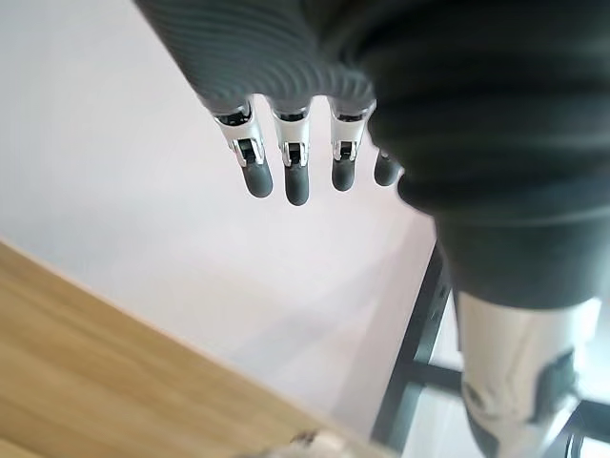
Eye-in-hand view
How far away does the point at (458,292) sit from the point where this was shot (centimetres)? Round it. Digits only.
7
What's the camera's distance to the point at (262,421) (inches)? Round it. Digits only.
6
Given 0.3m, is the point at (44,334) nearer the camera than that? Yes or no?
Yes
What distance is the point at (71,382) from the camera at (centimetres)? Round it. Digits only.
13
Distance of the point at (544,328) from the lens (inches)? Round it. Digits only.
2
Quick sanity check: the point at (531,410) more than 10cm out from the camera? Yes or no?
No
